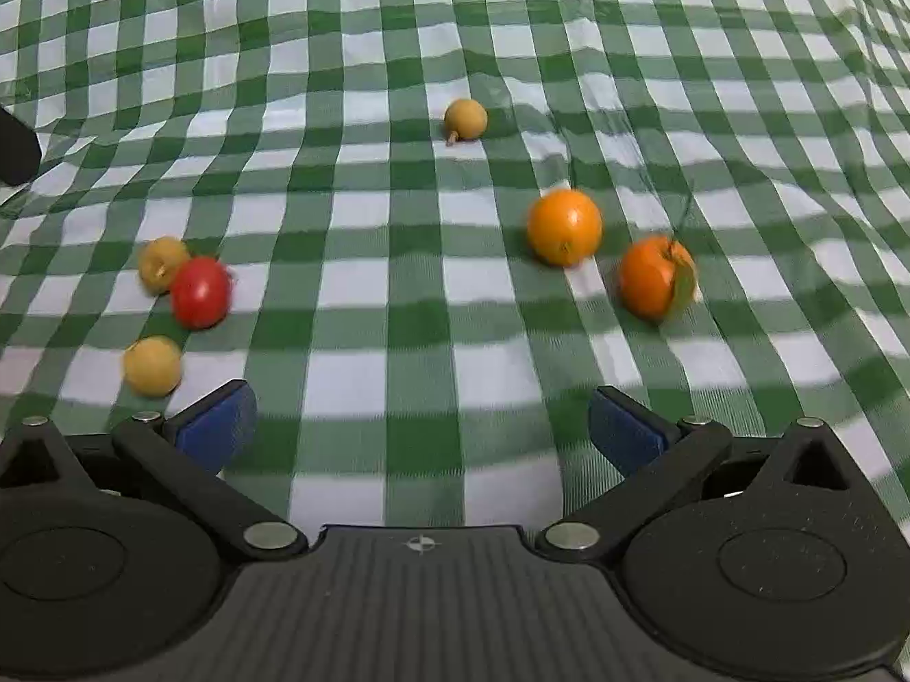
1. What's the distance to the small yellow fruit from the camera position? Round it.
~32 centimeters
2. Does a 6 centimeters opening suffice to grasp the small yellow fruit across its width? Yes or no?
yes
